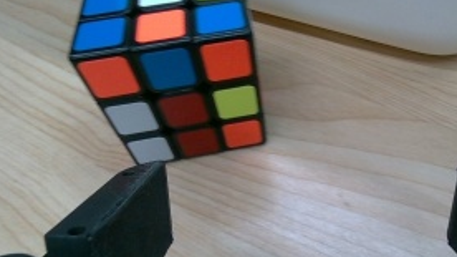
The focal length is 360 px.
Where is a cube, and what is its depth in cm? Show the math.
Position in the image: (169, 70)
Opposite edges: (77, 72), (254, 49)
Size in the image = √((254 - 77)² + (72 - 49)²) = 178 px
Actual size ≈ 5.5 cm
Distance from the camera = focal length · actual size / size in the image = 360 · 5.5 / 178 = 11.1 cm
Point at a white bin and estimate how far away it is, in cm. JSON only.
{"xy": [394, 2], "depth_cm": 15.7}
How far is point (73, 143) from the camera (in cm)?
16.0
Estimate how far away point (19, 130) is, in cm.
16.6
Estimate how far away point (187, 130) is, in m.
0.137
